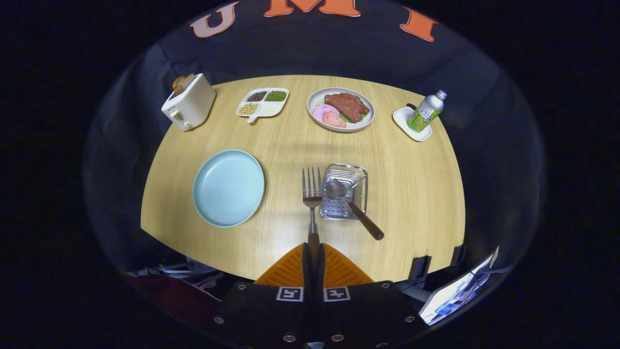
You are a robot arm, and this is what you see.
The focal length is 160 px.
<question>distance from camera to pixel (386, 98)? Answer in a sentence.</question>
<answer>Relative to the camera, pixel (386, 98) sits at a depth of 45.1 cm.</answer>
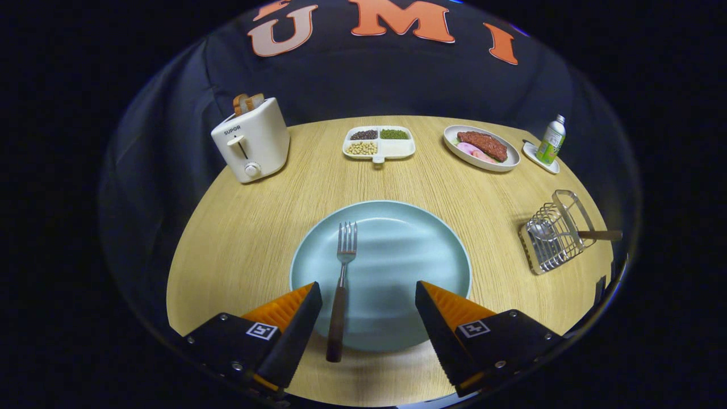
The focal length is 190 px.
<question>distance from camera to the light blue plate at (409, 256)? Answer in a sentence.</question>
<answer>Relative to the camera, the light blue plate at (409, 256) sits at a depth of 21.5 cm.</answer>
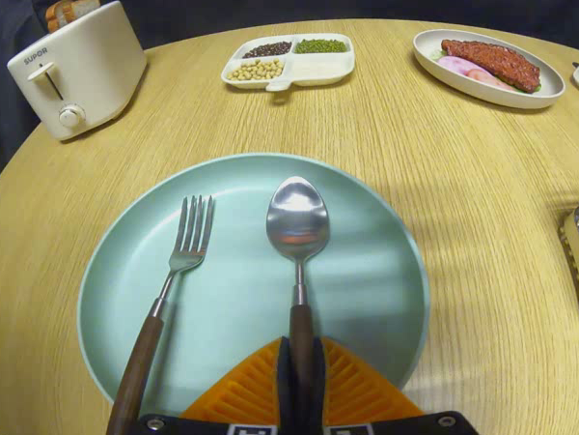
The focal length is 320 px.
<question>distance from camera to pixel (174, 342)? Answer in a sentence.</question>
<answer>Relative to the camera, pixel (174, 342) sits at a depth of 16.5 cm.</answer>
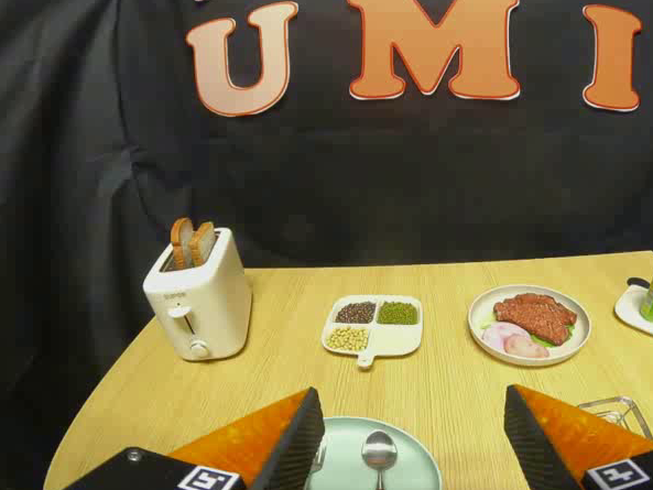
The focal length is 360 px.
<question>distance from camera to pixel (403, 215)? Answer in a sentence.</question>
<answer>Relative to the camera, pixel (403, 215) sits at a depth of 80.7 cm.</answer>
